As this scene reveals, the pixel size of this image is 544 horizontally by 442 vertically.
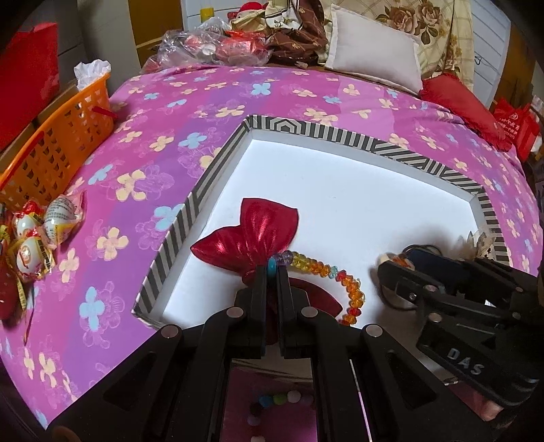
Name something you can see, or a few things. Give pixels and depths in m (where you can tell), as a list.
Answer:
- bead bracelet [323, 272]
- tray [340, 141]: 0.212 m
- red pouch [258, 235]: 0.146 m

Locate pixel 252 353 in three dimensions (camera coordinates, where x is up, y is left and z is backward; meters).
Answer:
(-0.047, 0.006, -0.066)

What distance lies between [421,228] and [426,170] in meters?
0.080

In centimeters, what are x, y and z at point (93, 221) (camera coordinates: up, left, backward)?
(0.2, 20.6, -18.2)

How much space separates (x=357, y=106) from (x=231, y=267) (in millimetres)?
363

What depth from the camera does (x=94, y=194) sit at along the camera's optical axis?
0.200 m

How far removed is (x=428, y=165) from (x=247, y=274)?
0.767 ft

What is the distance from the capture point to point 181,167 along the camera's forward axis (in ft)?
0.719

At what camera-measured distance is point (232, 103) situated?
0.320 m

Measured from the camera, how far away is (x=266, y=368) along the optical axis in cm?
11.5

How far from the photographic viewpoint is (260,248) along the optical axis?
0.466 ft

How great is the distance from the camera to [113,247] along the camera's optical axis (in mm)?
166

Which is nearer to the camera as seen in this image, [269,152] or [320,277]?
[320,277]

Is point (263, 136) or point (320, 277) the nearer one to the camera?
point (320, 277)

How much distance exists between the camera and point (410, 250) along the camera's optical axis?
156 mm

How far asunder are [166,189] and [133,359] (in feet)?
0.622

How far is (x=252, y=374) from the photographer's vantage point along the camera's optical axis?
0.374ft

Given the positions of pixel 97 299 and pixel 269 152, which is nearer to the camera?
pixel 97 299
